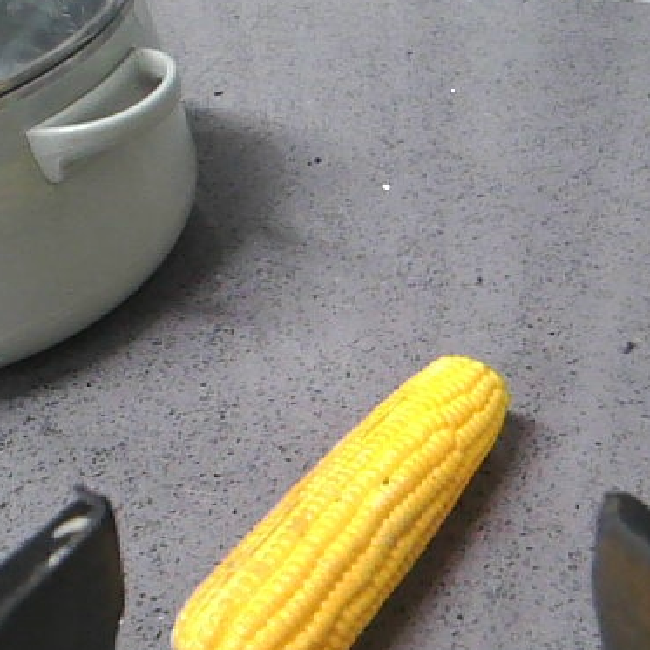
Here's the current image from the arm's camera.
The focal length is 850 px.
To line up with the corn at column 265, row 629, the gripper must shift left.
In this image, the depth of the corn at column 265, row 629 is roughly 25 centimetres.
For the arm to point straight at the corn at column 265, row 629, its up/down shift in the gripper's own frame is 10 centimetres down.
